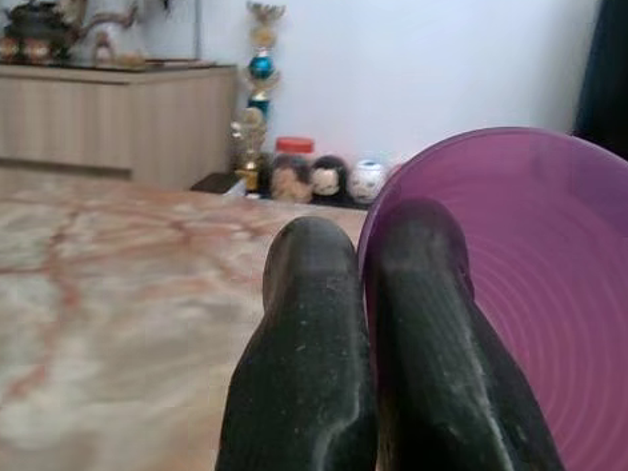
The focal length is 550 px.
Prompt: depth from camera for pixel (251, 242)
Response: 0.667 m.

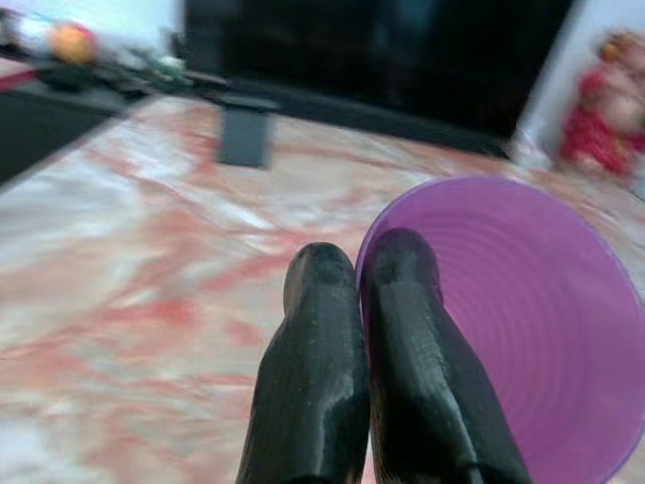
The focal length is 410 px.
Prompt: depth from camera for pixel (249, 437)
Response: 0.060 m.

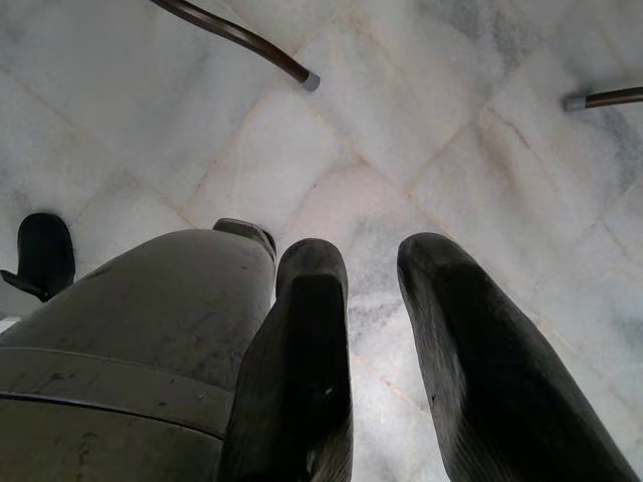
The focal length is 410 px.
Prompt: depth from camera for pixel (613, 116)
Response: 0.673 m.

